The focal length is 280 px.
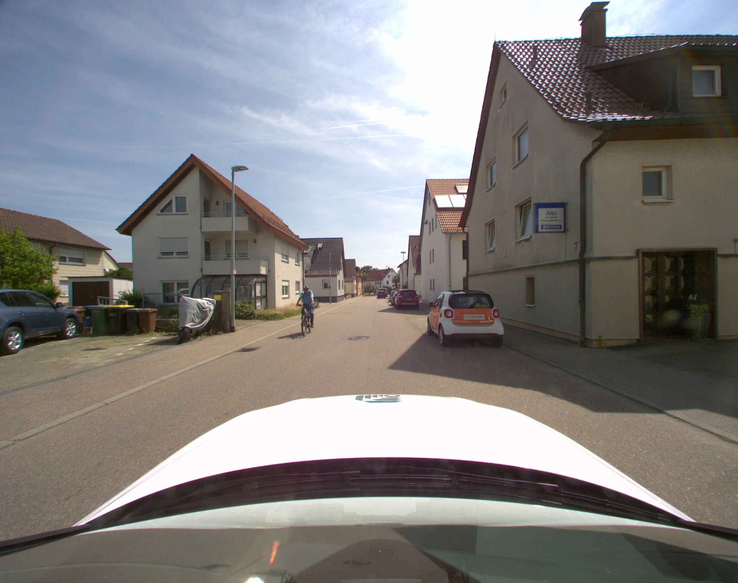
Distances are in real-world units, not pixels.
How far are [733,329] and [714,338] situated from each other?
553 millimetres

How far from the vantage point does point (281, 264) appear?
20076 mm

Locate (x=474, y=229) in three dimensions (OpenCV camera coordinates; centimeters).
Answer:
(527, -311, 1445)

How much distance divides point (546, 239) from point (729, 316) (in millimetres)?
4222

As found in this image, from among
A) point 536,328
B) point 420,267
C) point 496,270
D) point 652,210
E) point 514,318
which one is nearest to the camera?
point 652,210

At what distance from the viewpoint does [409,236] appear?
1628 inches

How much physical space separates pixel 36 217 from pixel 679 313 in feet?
139

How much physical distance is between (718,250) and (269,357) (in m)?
10.9

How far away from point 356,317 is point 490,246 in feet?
26.6

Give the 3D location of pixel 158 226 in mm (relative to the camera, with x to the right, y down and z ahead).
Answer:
(-13626, -3933, 17427)

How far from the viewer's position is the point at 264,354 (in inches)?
273

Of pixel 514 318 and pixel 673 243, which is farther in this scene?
pixel 514 318

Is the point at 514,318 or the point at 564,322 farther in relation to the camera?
the point at 514,318

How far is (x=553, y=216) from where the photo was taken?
739cm

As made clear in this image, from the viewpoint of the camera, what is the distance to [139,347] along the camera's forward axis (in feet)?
25.7

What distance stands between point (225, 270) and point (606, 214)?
18408mm

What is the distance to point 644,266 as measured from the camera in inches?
271

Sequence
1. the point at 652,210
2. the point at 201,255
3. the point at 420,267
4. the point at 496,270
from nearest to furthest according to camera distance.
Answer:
the point at 652,210 → the point at 496,270 → the point at 201,255 → the point at 420,267

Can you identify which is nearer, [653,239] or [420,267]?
[653,239]

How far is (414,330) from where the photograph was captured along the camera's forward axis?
10347 millimetres

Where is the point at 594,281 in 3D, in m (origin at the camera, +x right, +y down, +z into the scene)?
(5.22, -0.19, 6.56)

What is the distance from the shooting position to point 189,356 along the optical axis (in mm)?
6689

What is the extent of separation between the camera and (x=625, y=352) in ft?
19.9
